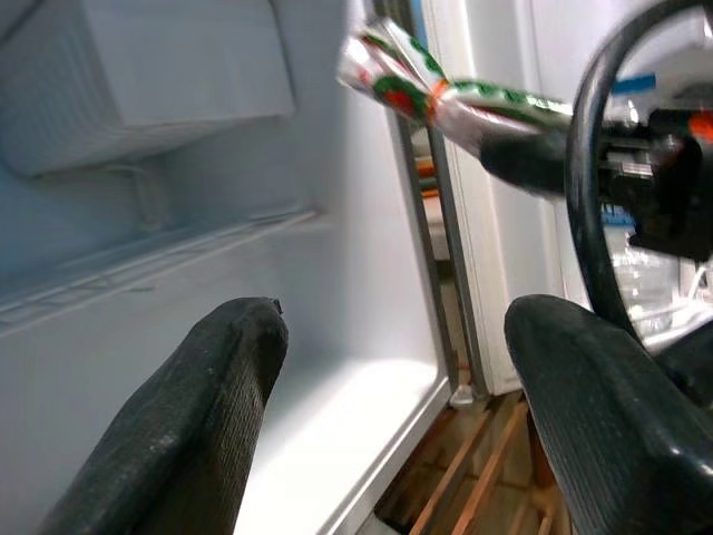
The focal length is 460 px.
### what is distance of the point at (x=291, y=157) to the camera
45.6 cm

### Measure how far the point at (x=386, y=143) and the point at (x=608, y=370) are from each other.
36.1 cm

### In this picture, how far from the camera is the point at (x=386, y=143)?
40.3 cm

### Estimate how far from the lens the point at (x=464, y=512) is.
35.1 cm

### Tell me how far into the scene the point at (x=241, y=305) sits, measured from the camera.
8.9 cm

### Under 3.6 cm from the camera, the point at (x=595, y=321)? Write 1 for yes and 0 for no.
0

